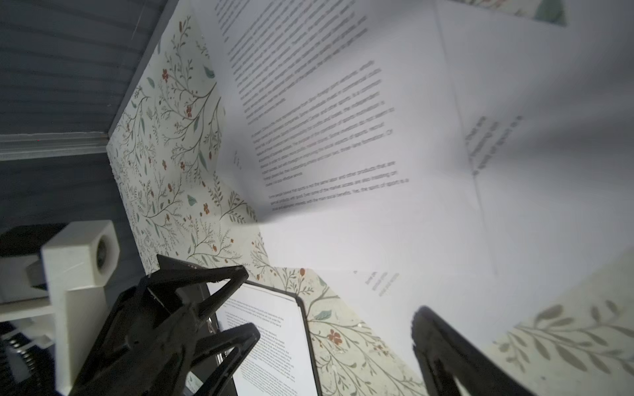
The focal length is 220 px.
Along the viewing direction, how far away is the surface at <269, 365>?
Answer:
31.5 cm.
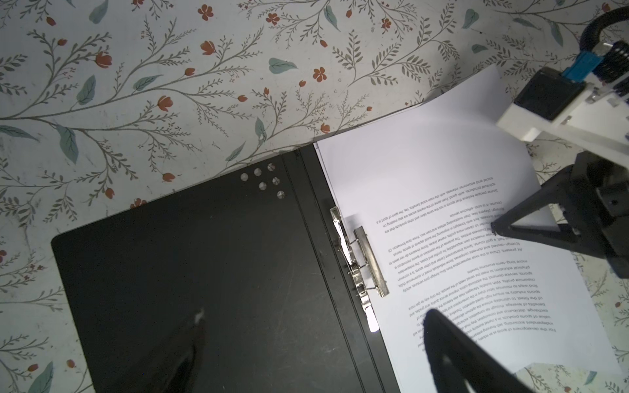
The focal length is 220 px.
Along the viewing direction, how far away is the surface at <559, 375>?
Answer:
26.3 cm.
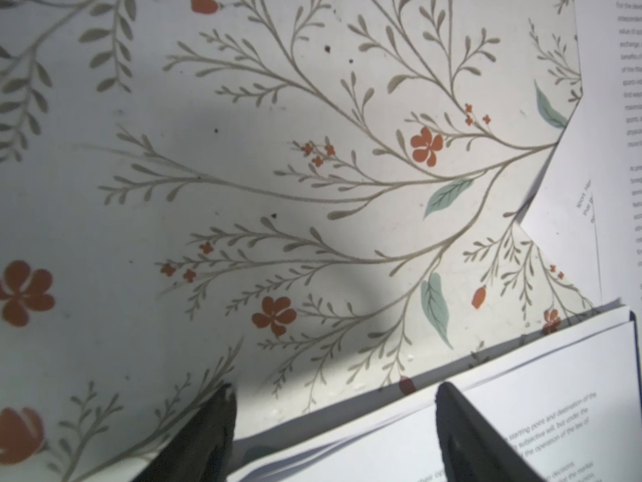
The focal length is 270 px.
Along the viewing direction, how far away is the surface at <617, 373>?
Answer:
14.6 cm.
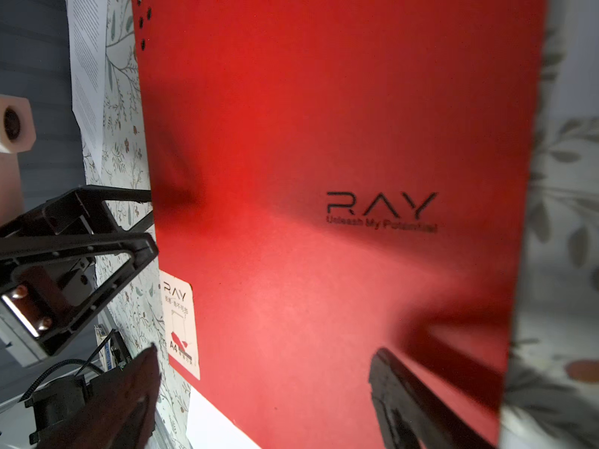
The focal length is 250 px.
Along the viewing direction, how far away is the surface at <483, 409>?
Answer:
9.8 cm.
